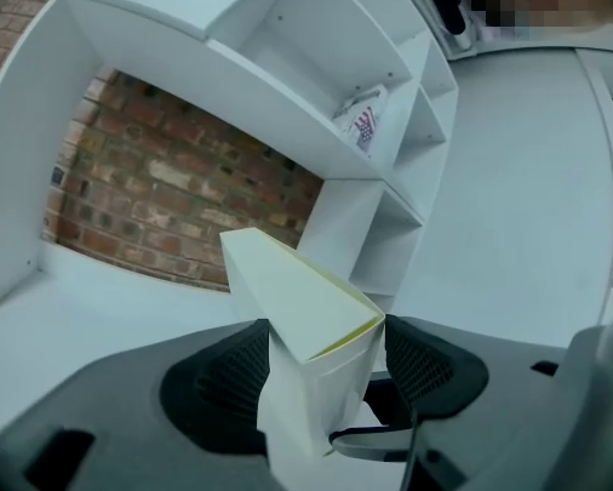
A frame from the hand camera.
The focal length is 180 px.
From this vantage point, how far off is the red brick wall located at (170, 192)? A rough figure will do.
410 mm

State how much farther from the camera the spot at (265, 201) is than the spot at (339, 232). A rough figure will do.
114 mm

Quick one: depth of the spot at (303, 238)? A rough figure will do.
554 mm

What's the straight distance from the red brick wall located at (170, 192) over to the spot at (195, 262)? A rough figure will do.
206 mm

